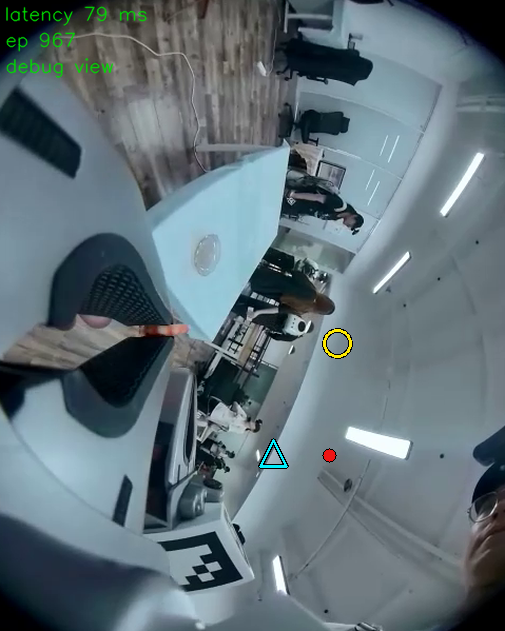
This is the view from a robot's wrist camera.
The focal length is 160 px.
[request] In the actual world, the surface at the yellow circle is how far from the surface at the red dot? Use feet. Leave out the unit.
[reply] 8.2
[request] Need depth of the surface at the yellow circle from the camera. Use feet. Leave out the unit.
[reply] 11.8
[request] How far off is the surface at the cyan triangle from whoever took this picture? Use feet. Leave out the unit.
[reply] 8.2
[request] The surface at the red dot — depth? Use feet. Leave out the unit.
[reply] 7.9
